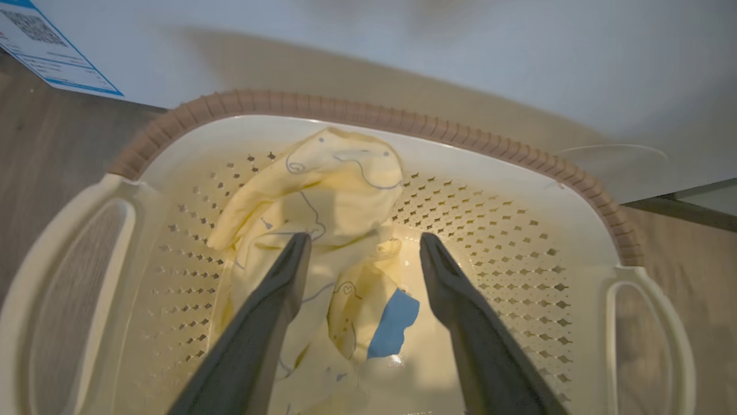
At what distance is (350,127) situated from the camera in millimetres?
156

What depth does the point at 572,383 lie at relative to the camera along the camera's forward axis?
161 mm

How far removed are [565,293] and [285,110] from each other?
0.204m

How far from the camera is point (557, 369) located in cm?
17.1

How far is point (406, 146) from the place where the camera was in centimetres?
17.4

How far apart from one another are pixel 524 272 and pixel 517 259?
11 mm

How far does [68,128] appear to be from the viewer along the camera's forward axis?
24.8 cm

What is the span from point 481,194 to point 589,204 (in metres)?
0.064

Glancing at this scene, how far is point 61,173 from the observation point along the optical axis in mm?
241

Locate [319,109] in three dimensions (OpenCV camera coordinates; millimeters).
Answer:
(-25, -49, 150)

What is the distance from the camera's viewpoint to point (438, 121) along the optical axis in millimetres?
162

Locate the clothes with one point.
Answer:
[339, 184]

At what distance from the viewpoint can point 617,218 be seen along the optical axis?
0.155 metres

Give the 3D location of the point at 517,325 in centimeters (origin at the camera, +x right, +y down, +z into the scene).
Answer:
(11.2, 9.2, 20.5)
